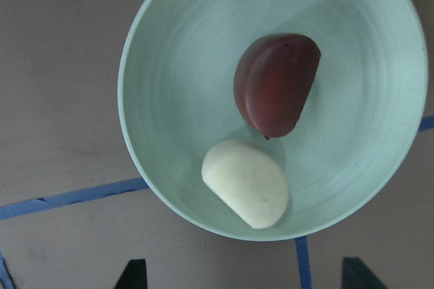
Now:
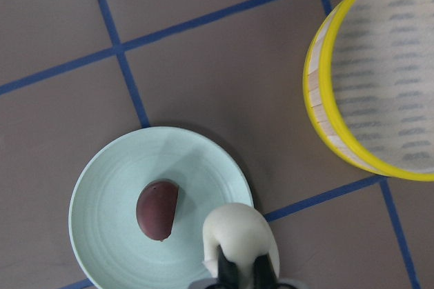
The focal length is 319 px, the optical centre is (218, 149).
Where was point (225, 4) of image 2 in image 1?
out of view
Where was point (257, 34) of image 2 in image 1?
out of view
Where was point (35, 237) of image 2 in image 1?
[49, 105]
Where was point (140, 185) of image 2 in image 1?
[240, 44]
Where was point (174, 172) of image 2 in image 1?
[299, 27]
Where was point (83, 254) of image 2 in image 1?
[137, 142]
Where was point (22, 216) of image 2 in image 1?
[26, 65]
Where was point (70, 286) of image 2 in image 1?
[104, 187]
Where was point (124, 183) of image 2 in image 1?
[212, 33]
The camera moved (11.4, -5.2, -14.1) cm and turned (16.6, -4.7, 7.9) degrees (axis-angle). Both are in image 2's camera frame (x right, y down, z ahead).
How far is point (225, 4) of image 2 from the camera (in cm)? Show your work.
In image 1: out of view, so can't triangulate
Estimated depth ≈ 36.4 cm
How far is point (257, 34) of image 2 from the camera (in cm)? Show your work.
In image 1: out of view, so can't triangulate
Estimated depth ≈ 36.6 cm
